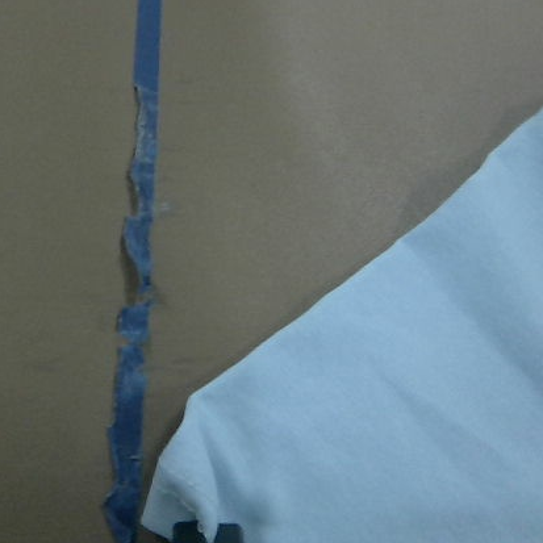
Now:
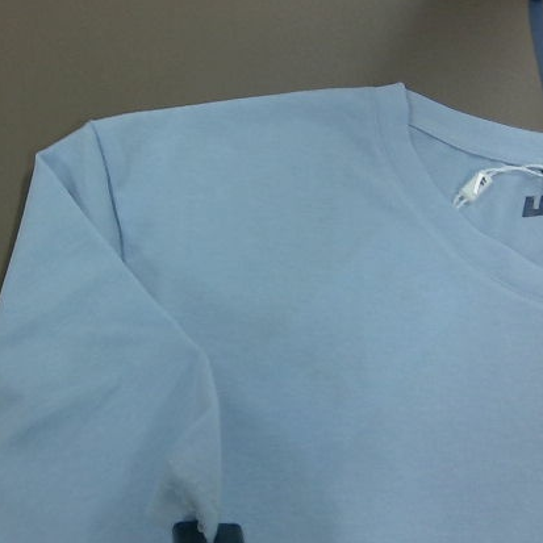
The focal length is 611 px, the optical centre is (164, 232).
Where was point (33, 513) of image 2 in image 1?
out of view
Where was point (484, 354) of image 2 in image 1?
out of view
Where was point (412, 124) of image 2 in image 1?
out of view
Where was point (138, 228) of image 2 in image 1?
out of view
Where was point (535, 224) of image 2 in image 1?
out of view
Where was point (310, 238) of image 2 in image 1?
out of view
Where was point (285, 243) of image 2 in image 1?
out of view
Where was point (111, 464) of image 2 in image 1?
out of view
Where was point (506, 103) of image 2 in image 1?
out of view
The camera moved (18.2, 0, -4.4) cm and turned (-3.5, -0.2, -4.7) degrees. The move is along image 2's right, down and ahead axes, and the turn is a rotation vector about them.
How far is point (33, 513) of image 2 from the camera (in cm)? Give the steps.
In image 1: out of view, so can't triangulate
Estimated depth ≈ 20.9 cm
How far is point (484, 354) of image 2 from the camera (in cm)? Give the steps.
In image 1: out of view, so can't triangulate
Estimated depth ≈ 26.5 cm
